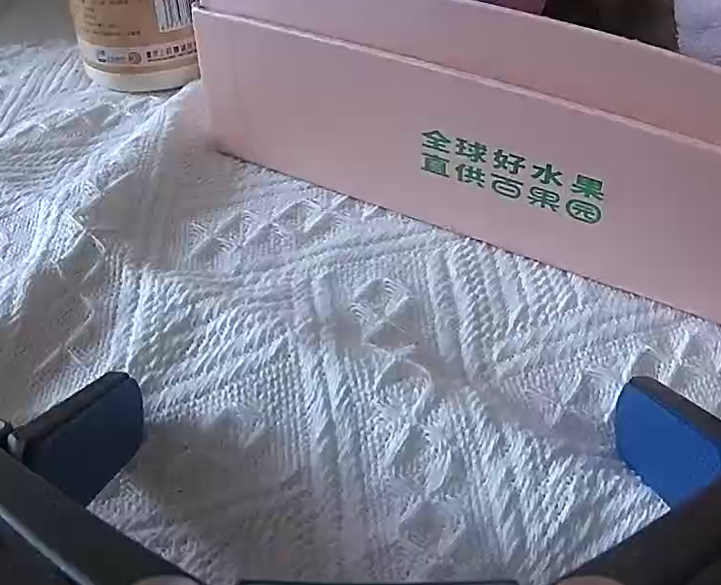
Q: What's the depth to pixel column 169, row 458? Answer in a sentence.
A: The depth of pixel column 169, row 458 is 15.0 centimetres.
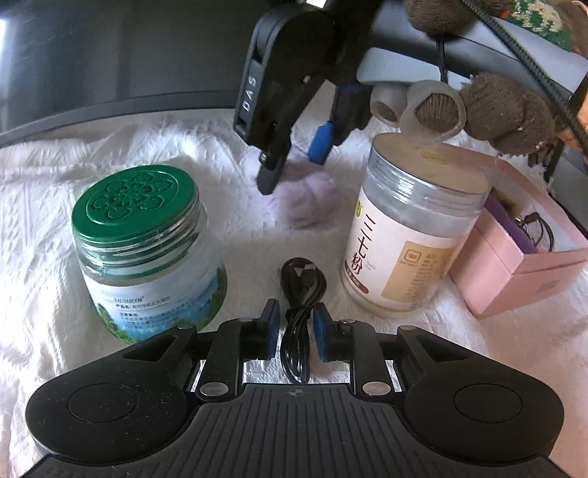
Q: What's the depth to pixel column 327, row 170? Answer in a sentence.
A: The depth of pixel column 327, row 170 is 29.6 centimetres.
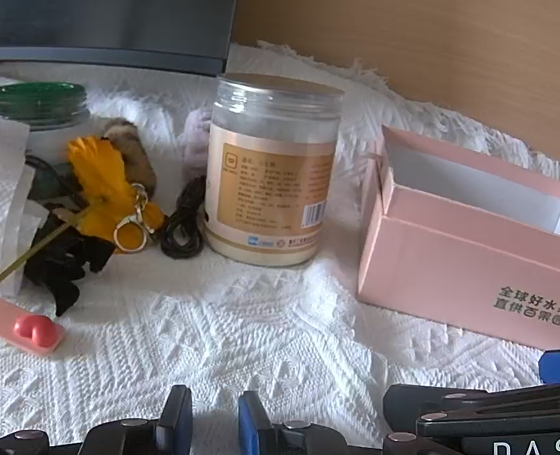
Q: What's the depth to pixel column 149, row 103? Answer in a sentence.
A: The depth of pixel column 149, row 103 is 47.4 centimetres.
